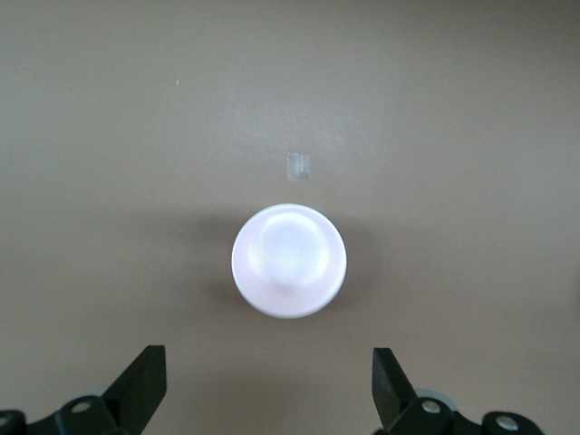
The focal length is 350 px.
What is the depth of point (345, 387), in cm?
43.0
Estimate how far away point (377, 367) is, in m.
0.140
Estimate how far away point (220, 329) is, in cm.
41.6
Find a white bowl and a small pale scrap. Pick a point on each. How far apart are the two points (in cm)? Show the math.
White bowl: pixel (288, 254), depth: about 40.4 cm
Small pale scrap: pixel (299, 162), depth: about 39.3 cm
Offset in the image plane: about 10.4 cm
Depth offset = 40.4 - 39.3 = 1.1 cm
Straight-line distance = sqrt(offset in the image plane^2 + depth offset^2) = sqrt(10.4^2 + 1.1^2) = 10.5 cm
